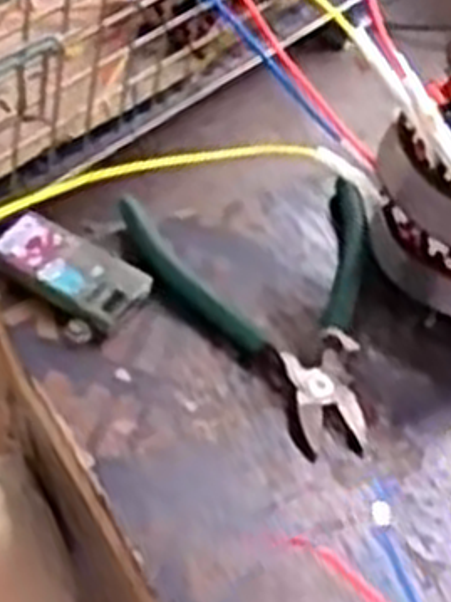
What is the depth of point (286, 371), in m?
0.556
